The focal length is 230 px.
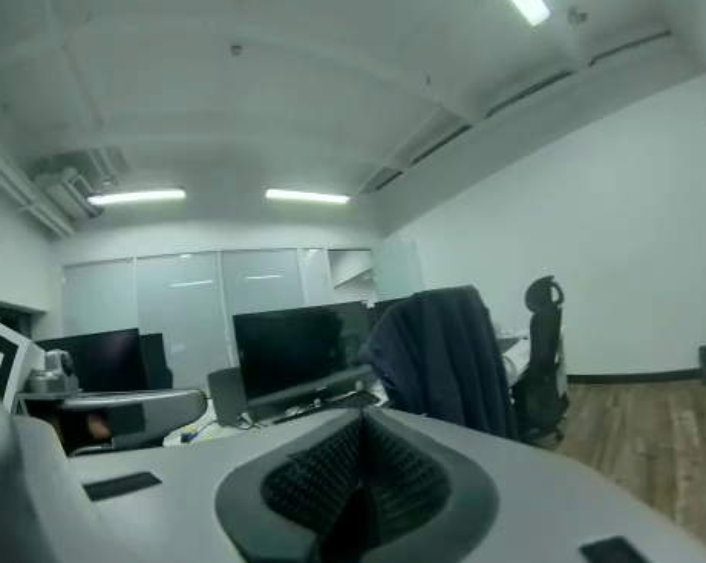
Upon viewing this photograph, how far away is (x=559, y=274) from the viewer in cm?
212.1

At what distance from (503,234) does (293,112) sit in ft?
10.445

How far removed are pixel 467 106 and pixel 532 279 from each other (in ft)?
8.301

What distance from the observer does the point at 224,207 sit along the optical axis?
11.648 ft

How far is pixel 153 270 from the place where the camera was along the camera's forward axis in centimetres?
281.6

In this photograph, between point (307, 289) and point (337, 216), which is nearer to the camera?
point (307, 289)

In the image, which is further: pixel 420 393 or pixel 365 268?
pixel 365 268

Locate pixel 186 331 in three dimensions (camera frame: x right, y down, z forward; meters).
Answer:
(-2.398, 0.688, 2.892)

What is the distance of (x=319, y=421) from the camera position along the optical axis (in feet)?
0.274

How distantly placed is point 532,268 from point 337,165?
3.493 metres

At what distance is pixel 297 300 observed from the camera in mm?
3878

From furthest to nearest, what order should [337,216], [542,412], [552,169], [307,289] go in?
1. [337,216]
2. [307,289]
3. [552,169]
4. [542,412]

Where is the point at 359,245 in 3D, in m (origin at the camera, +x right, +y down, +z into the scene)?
(0.127, -0.760, 4.855)

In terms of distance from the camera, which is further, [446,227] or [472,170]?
[446,227]

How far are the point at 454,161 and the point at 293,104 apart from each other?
252.3cm

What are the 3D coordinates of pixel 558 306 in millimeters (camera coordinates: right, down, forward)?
(1057, 119, 950)

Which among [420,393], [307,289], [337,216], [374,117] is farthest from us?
[337,216]

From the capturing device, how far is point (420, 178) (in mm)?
3995

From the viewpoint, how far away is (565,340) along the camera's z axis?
2.036 m

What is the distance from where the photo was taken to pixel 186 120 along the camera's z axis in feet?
7.307

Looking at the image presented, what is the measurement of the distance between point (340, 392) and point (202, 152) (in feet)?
12.147

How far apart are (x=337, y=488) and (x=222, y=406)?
1.046 meters

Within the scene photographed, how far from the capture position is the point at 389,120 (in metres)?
2.977
